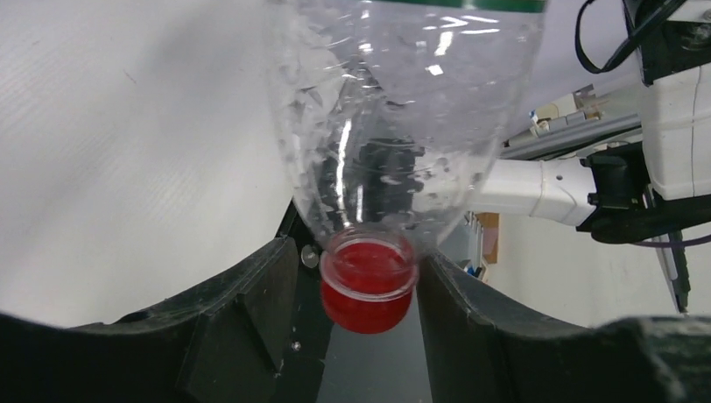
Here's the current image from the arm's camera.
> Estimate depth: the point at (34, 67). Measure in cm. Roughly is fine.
30 cm
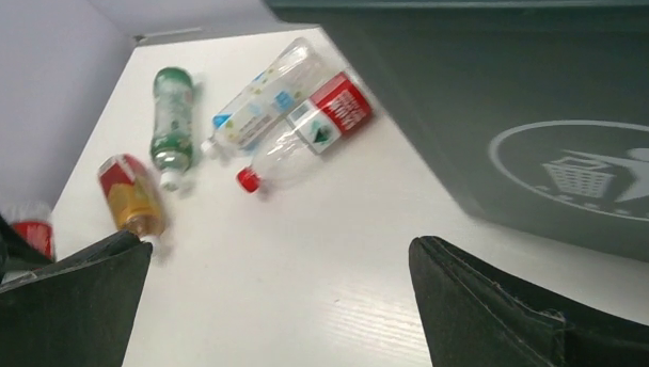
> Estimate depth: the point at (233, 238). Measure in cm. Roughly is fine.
61 cm
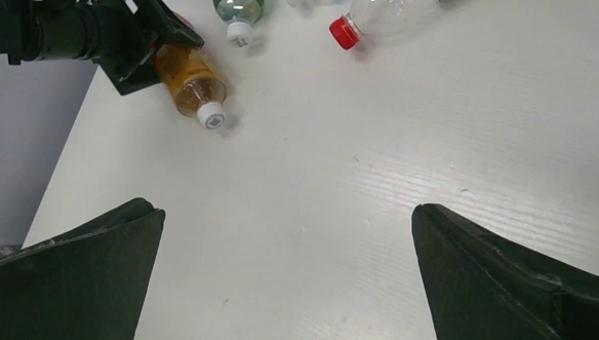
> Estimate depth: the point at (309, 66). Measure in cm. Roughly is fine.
50 cm
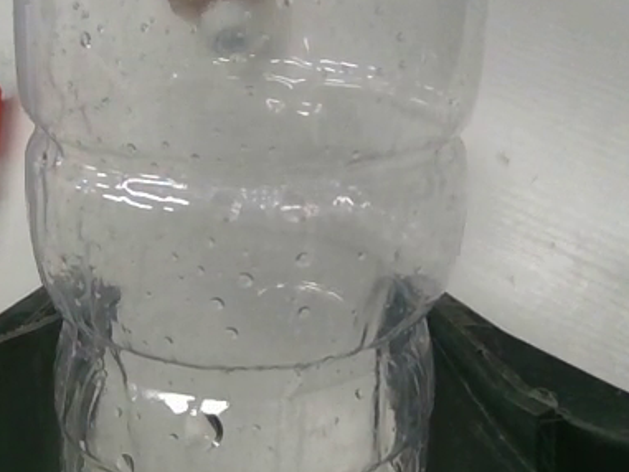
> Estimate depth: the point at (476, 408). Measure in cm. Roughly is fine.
9 cm
